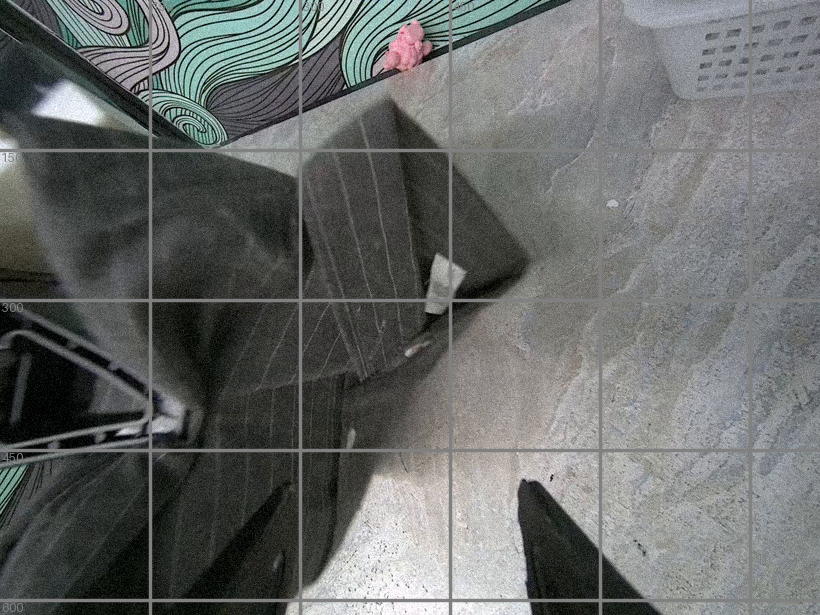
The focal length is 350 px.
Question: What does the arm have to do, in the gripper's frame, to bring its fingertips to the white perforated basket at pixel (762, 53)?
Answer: 229mm right; 122mm up; 196mm forward

